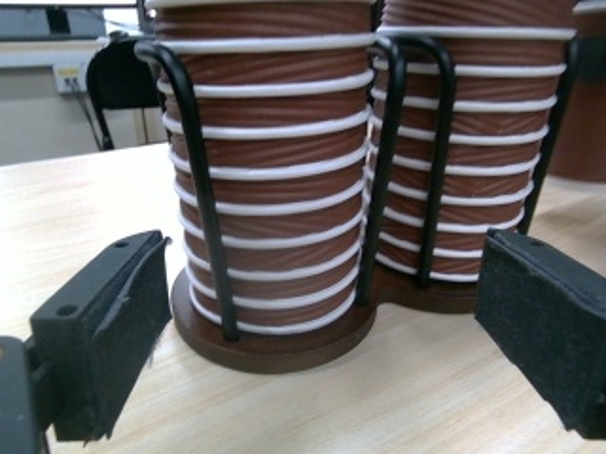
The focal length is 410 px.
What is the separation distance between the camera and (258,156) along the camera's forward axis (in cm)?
14.4

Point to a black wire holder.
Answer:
[197,171]

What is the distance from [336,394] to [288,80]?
12.2 centimetres

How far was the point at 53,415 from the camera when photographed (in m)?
0.07

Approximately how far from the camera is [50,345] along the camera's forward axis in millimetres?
63

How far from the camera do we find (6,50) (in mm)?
1192

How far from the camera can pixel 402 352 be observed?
0.621 feet

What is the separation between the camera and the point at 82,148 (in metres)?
1.43

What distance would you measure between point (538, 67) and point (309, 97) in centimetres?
10.6

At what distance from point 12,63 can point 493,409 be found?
5.060 feet

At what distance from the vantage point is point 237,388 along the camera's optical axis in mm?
168

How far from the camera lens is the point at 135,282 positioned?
0.258 ft

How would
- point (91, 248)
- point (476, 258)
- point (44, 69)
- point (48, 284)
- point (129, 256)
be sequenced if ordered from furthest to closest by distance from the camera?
1. point (44, 69)
2. point (91, 248)
3. point (48, 284)
4. point (476, 258)
5. point (129, 256)

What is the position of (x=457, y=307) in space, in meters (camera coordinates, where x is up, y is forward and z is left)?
(-0.041, 0.212, -0.078)

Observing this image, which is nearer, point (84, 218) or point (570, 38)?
point (570, 38)

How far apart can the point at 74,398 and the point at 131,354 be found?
0.01m

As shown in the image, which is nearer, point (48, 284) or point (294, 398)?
point (294, 398)

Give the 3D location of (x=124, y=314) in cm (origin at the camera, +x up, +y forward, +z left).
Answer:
(-1.6, 7.4, 3.3)
